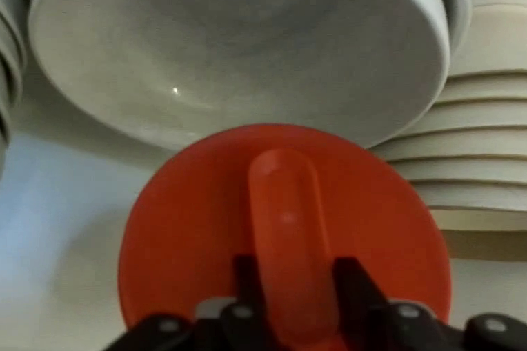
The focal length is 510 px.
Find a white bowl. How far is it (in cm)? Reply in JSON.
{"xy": [240, 73], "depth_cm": 25.5}
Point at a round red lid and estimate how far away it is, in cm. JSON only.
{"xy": [192, 218], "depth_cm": 17.8}
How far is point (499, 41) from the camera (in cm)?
27.4
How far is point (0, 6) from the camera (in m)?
0.200
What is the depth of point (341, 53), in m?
0.223
